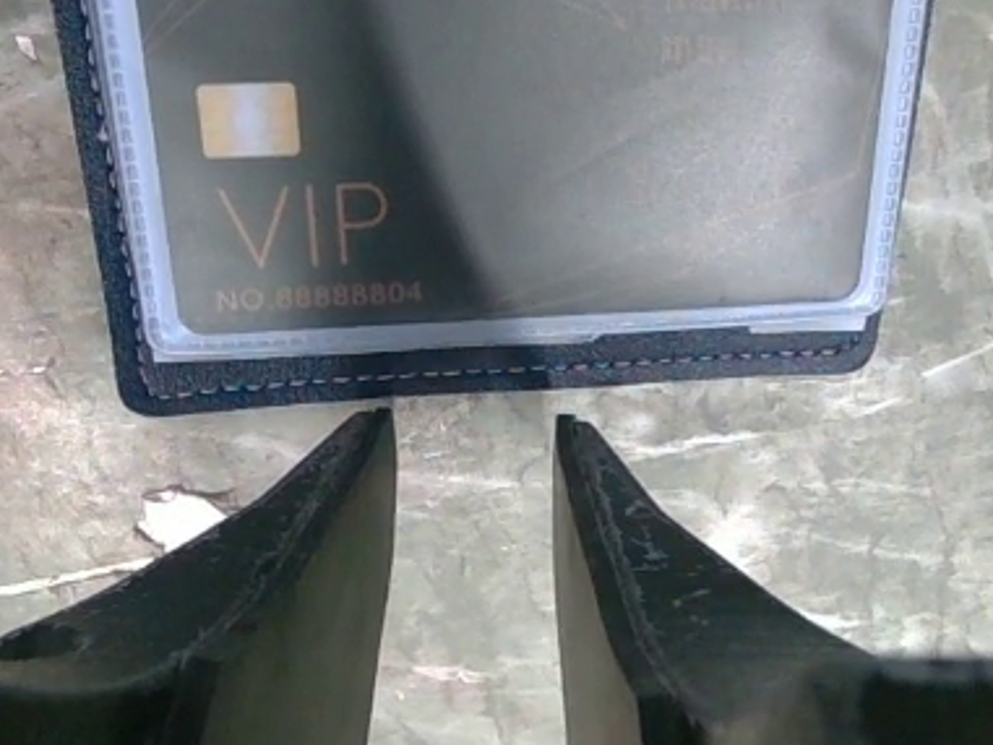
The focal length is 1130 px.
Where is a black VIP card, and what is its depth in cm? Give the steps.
Position in the image: (517, 63)
Endpoints: (153, 98), (880, 85)
Apparent size = sqrt((880 - 153)^2 + (98 - 85)^2) = 727 px
Real size ≈ 8.5 cm
Distance from the camera = focal length * real size / apparent size = 1130 * 8.5 / 727 = 13.2 cm
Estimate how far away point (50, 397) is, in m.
0.153
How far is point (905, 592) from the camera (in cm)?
18.5
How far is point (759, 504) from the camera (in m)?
0.174
